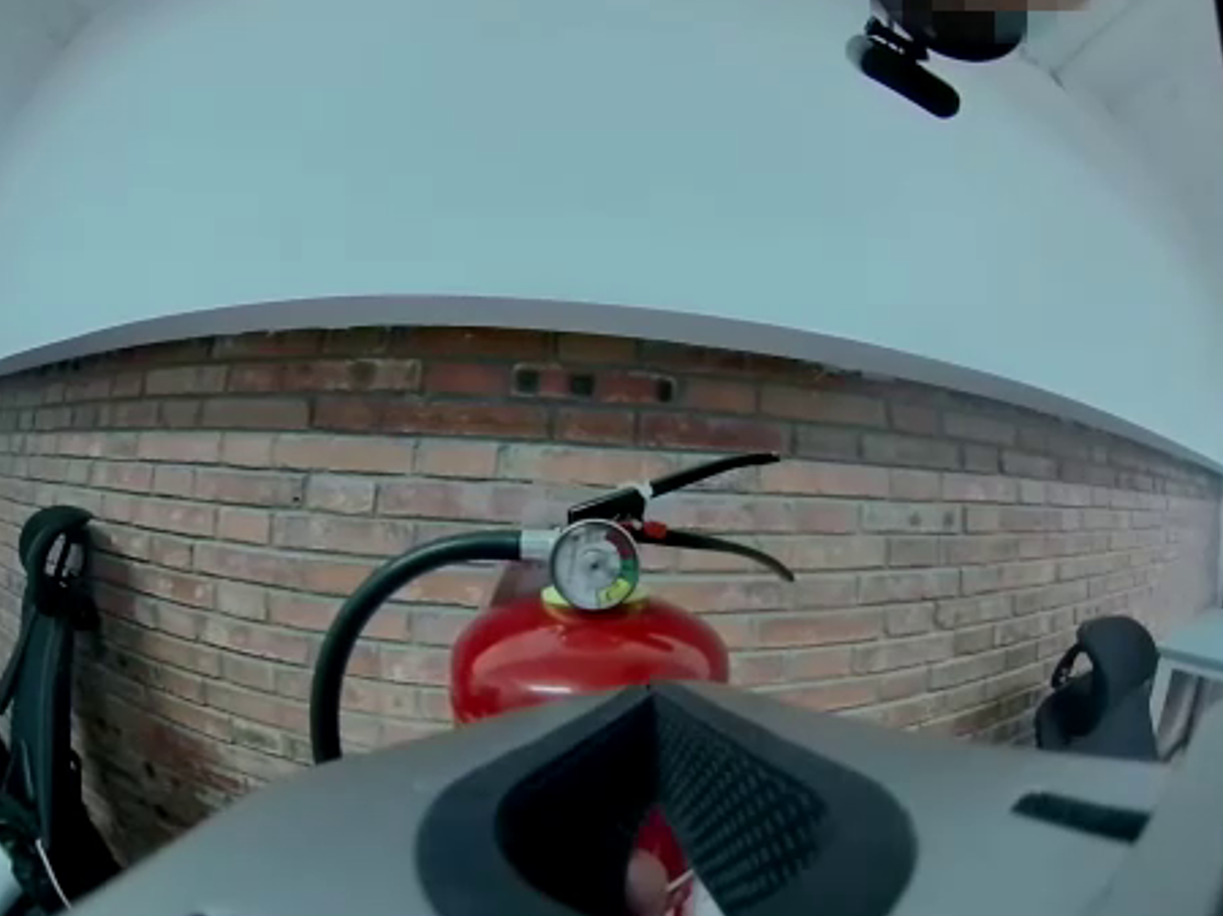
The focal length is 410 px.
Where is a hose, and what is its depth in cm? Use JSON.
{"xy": [417, 564], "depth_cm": 16.5}
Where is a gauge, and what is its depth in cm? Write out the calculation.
Location: (591, 553)
Edge pixels: (595, 520), (595, 610)
Size in pixels = 610 - 520 = 90 px
Physical size ≈ 3.7 cm
Distance = focal length · physical size / size in pixels = 410 · 3.7 / 90 = 16.9 cm
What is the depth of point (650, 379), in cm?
58.3
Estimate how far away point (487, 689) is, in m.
0.15
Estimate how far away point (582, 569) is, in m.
0.16
